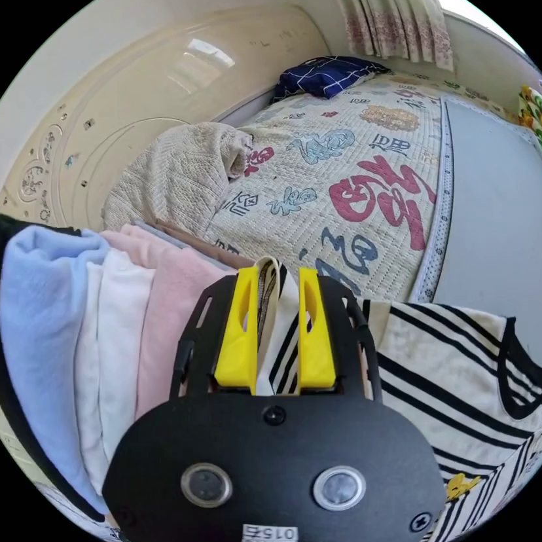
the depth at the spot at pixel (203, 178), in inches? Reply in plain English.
Measured from the camera, the spot at pixel (203, 178) is 17.3 in away.
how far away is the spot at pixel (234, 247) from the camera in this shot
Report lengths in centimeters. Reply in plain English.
From where the picture was taken, the spot at pixel (234, 247) is about 39.0 cm away.
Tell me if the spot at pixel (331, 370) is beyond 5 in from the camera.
No
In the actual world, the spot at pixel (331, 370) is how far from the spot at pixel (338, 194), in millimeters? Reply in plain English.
Taking depth into account, the spot at pixel (331, 370) and the spot at pixel (338, 194) are 370 mm apart.
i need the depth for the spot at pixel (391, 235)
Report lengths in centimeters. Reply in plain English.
The spot at pixel (391, 235) sits 27.4 cm from the camera.
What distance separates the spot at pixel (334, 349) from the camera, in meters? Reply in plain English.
Looking through the camera, the spot at pixel (334, 349) is about 0.068 m away.
